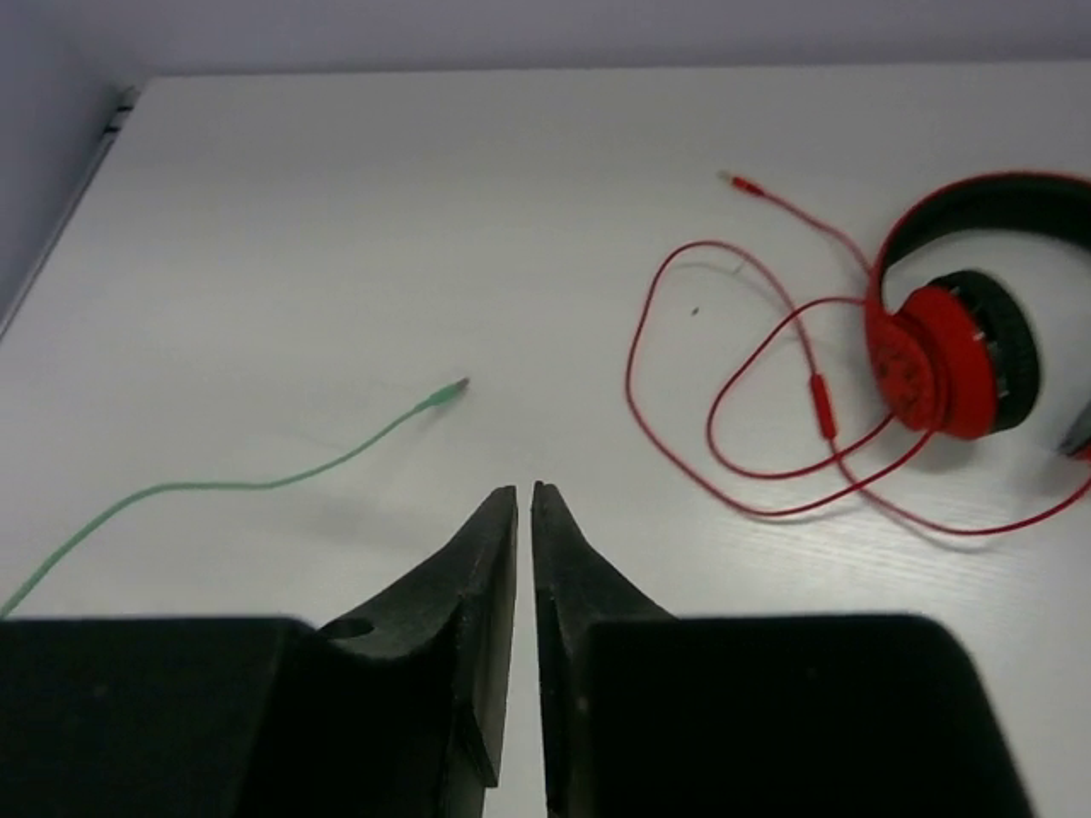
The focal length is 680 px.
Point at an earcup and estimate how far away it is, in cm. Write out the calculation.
Position in the image: (982, 297)
Edge pixels: (965, 269), (1025, 417)
Size in pixels = sqrt((1025 - 965)**2 + (417 - 269)**2) = 160 px
True size ~ 8.2 cm
Distance from the camera = focal length * true size / size in pixels = 680 * 8.2 / 160 = 34.8 cm
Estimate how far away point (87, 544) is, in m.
0.50
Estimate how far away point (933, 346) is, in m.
0.34
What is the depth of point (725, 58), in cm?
53.9
